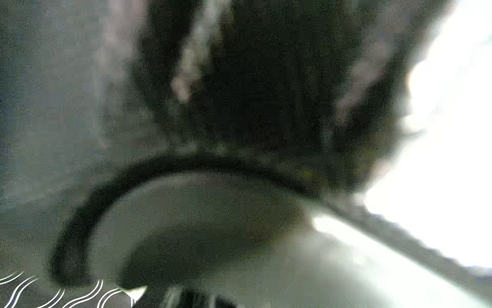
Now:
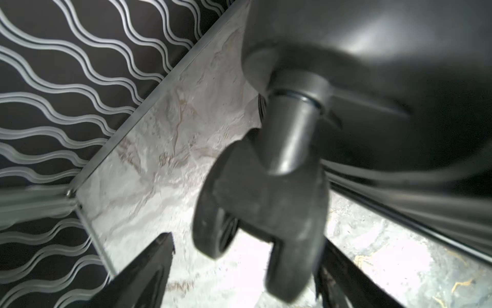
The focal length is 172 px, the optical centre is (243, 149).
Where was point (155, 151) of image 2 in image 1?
out of view
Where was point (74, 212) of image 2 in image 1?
out of view
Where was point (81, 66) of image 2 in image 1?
out of view
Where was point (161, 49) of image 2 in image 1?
out of view
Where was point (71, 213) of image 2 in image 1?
out of view
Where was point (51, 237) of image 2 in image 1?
out of view
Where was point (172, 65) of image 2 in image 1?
out of view
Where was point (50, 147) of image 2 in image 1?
out of view
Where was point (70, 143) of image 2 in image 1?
out of view
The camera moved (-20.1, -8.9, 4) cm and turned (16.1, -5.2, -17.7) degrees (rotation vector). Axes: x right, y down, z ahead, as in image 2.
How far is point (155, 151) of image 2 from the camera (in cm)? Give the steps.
Match in image 1: out of view, so can't triangulate
Depth ≈ 28.8 cm
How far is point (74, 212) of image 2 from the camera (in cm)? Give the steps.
Match in image 1: out of view, so can't triangulate
Depth ≈ 34.2 cm
